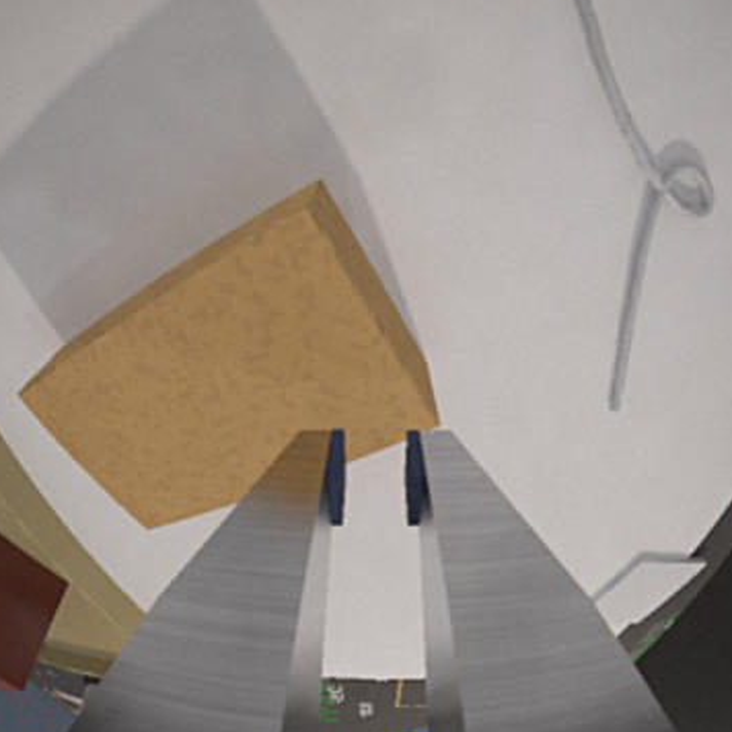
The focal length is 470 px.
what depth is the box at (237,367) at
Use centimetres.
11.1 cm
what depth is the tile at (644,587) at
Use centimetres.
23.8 cm
what depth is the block at (1,615) at
Use centimetres.
18.5 cm
what depth is the spot at pixel (358,628) at
Use centimetres.
25.0 cm
what depth is the spot at pixel (441,334) at
Use centimetres.
14.4 cm
what depth is the spot at pixel (58,476) at
Use centimetres.
18.5 cm
Tell me: the spot at pixel (278,134) or the spot at pixel (360,484), which is nearer the camera?
The spot at pixel (278,134)
